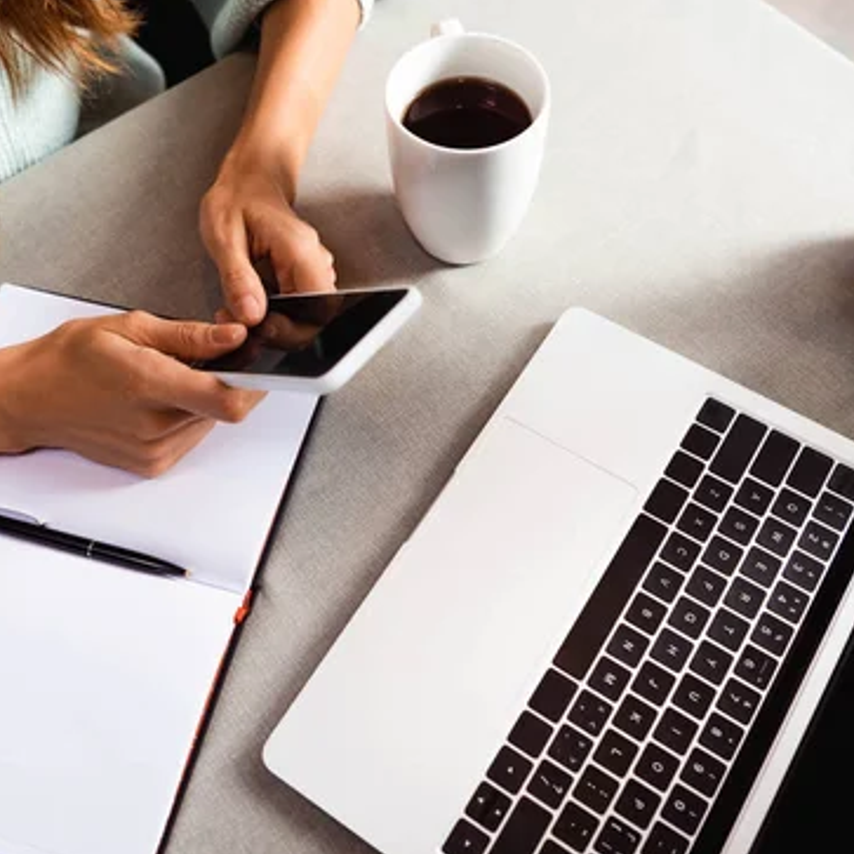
(1) I'm wondering how far the white coffee cup @ x=464, y=177 is from the smartphone @ x=316, y=339. In metres, please. No need to be exact.
Solution: about 0.11 meters
(2) I'm wondering how far the black pen @ x=62, y=539 is from pixel x=836, y=215. In metres, please. No need to be exact.
Solution: about 0.45 meters
(3) I'm wondering how far pixel x=52, y=469 is from pixel x=111, y=648. In metres, please. No need to be exact.
Solution: about 0.11 meters
(4) What's the front-to-back distance from the smartphone @ x=316, y=339 to pixel x=836, y=215, relative to the camera? In metres, please. No need to be exact.
Solution: about 0.12 meters
(5) Say whether pixel x=408, y=671 is located less than 1 meter from the camera that shot this. Write 1 for yes and 0 for no.
Solution: 1
(6) The black pen @ x=62, y=539 — depth? In metres, please. No need to be exact.
Solution: about 0.62 meters
(7) Estimate the camera's range to the white coffee cup @ x=464, y=177. In metres, please. No need to be exact.
Solution: about 0.60 meters
(8) Please tell me the depth of pixel x=111, y=648 as seen from the camera. In metres, please. No need to be exact.
Solution: about 0.59 meters
